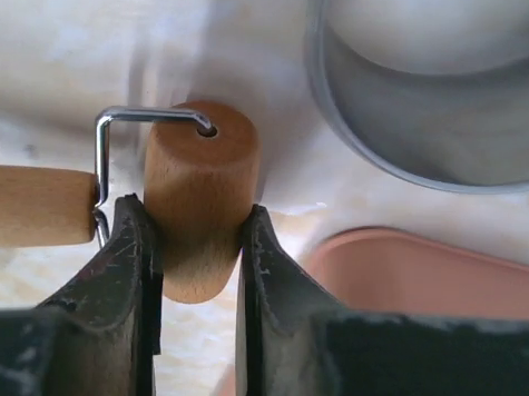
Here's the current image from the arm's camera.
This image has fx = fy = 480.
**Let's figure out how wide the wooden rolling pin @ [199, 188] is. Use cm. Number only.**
3

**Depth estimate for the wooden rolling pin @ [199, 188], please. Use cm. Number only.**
12

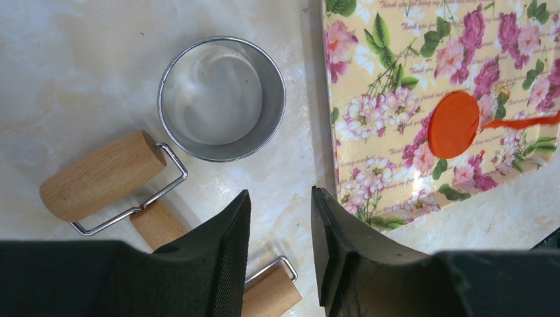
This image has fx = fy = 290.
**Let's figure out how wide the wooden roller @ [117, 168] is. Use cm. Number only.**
3

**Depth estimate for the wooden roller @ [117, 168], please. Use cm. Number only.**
15

